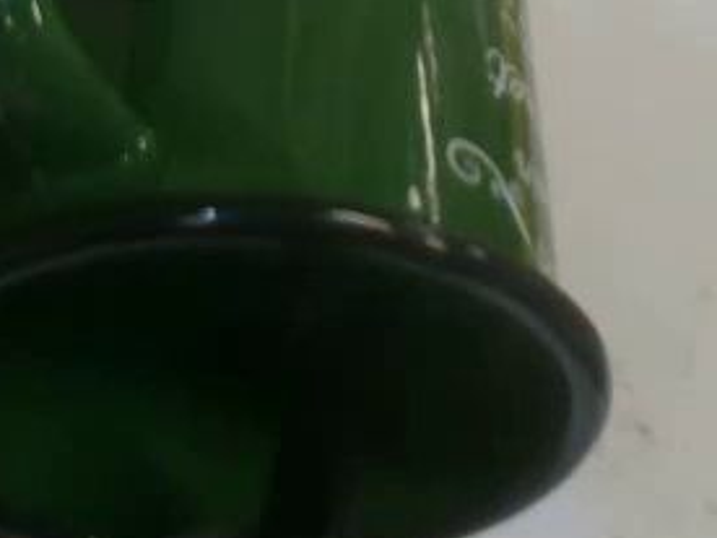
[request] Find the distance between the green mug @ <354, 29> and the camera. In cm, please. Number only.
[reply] 18.1
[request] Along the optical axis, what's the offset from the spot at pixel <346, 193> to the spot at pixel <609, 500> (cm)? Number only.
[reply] 27.3
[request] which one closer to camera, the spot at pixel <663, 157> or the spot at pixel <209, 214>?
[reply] spot at pixel <209, 214>
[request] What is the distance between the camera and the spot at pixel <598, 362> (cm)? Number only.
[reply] 19.2
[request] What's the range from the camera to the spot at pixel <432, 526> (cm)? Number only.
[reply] 22.1
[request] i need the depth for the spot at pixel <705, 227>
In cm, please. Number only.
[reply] 48.5
